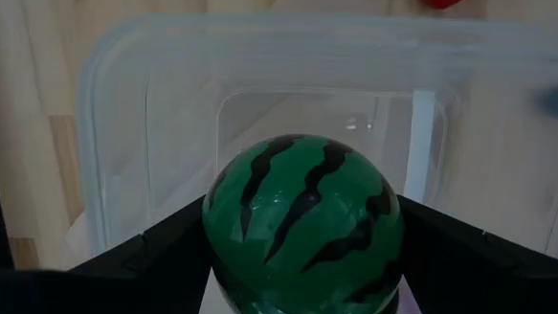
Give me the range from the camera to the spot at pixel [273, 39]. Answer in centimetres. Around 15.6 cm
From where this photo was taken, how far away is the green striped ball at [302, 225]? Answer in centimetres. Around 7.4 cm
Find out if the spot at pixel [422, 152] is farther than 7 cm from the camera Yes
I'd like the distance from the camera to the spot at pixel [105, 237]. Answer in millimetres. Around 176 mm
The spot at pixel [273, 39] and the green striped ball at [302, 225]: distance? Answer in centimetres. Around 11.2 cm
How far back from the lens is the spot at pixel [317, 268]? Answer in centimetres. Around 7.3 cm
